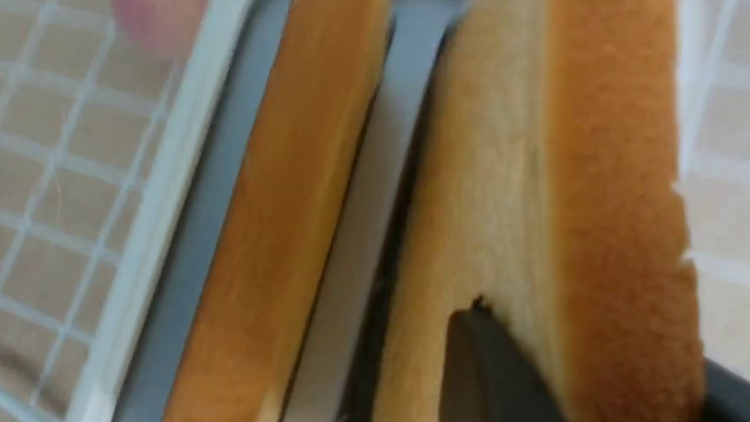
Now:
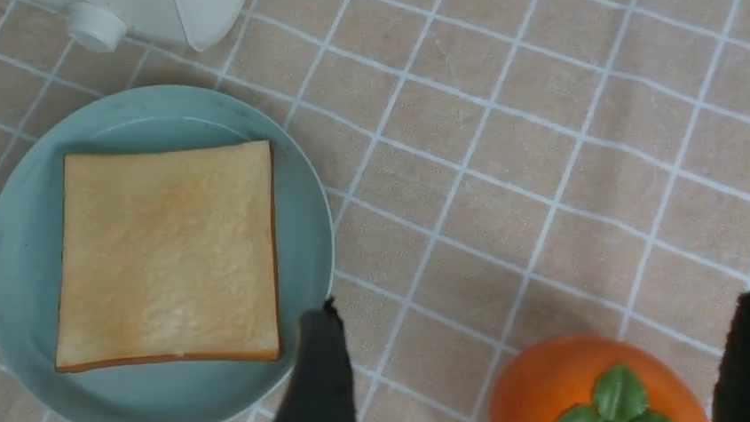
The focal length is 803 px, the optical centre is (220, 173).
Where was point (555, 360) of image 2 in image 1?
out of view
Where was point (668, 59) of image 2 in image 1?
out of view
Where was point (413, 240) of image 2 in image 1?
out of view
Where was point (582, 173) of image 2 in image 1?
out of view
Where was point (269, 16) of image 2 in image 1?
out of view
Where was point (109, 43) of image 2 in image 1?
out of view
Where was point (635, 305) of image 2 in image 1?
out of view
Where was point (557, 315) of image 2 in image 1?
out of view
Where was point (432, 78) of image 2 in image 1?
out of view
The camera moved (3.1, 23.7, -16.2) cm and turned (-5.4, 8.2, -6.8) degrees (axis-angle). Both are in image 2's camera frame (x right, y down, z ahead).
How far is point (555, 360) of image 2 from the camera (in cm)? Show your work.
Same point in image 1: out of view, so can't triangulate
Depth by eye ≈ 34.4 cm
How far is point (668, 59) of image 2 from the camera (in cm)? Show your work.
Same point in image 1: out of view, so can't triangulate
Depth by eye ≈ 43.5 cm
